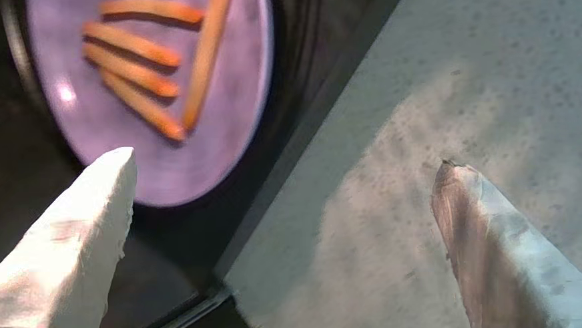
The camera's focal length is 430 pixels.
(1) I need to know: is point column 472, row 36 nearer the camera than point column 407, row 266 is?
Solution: yes
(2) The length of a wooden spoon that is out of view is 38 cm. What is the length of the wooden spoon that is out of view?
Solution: The wooden spoon is 38 cm long.
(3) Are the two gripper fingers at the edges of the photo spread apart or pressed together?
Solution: Spread apart
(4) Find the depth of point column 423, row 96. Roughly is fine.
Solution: 253mm
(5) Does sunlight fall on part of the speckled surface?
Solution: Yes, it does
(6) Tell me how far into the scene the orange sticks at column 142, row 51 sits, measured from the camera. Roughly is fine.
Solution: 255mm
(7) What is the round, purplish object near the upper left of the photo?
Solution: A plate
